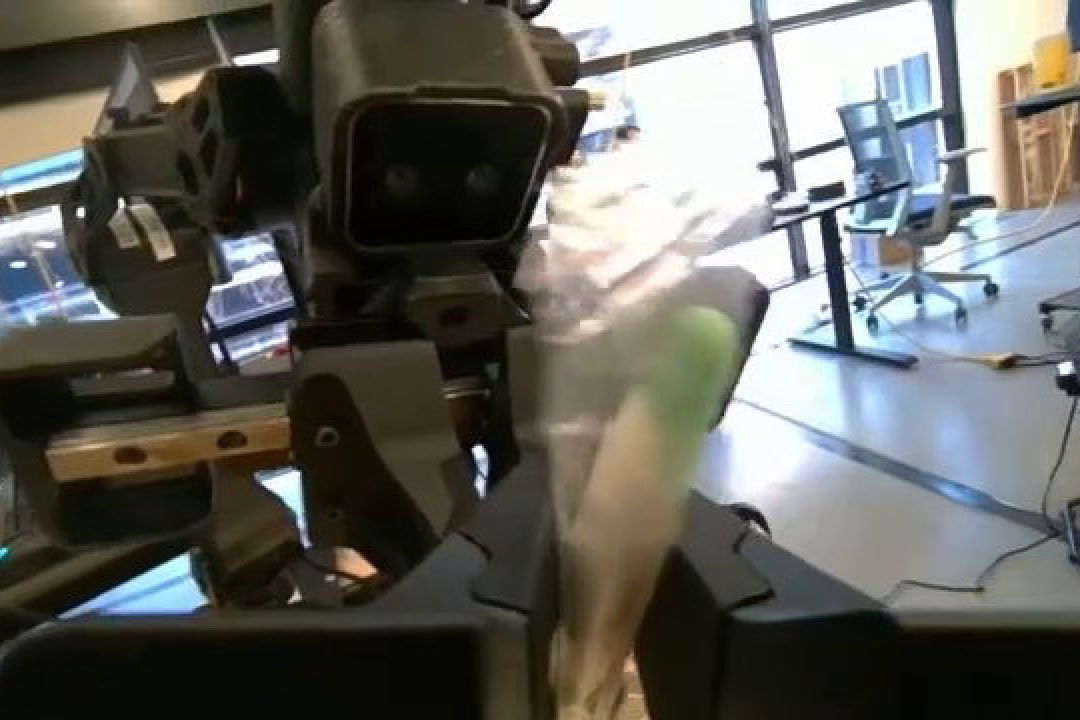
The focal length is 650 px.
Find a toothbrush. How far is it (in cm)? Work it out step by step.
Position in the image: (625, 529)
Edges: (585, 495), (681, 529)
Size in the image = sqrt((681 - 585)**2 + (529 - 495)**2) = 102 px
True size ~ 1.2 cm
Distance from the camera = focal length * true size / size in the image = 650 * 1.2 / 102 = 7.6 cm
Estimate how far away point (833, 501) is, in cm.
209.3
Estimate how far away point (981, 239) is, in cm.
407.1
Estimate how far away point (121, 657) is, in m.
0.04
